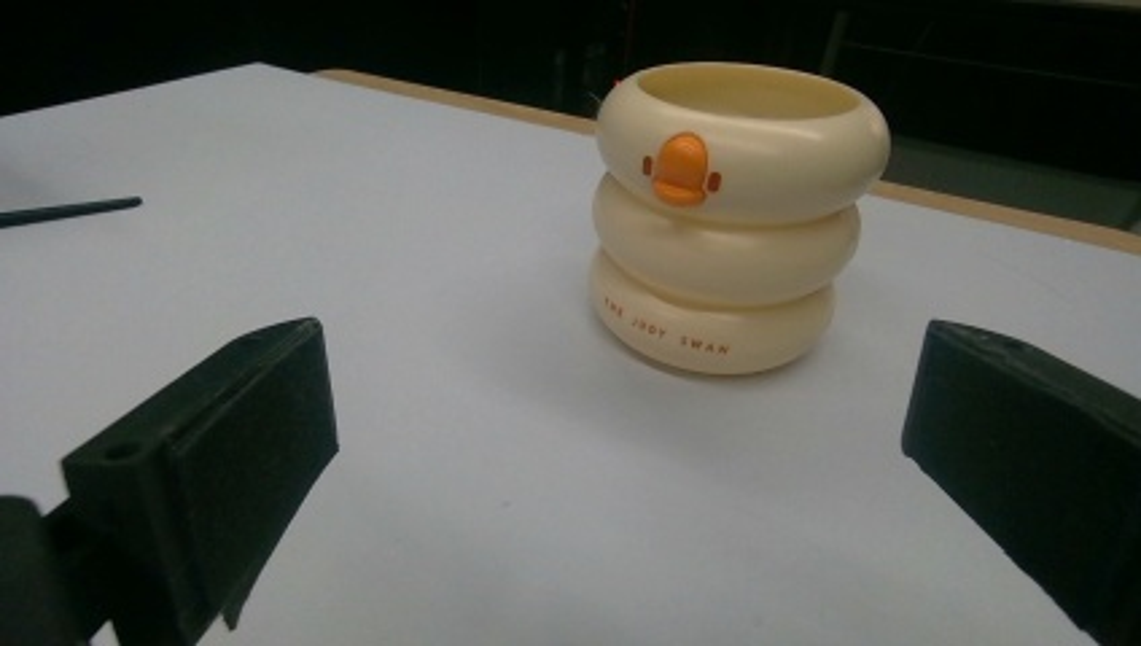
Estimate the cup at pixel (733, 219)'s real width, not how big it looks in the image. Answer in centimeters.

The estimated width of the cup at pixel (733, 219) is 9.6 cm.

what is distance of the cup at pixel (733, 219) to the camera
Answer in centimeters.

From the lens, the cup at pixel (733, 219) is about 18.7 cm away.

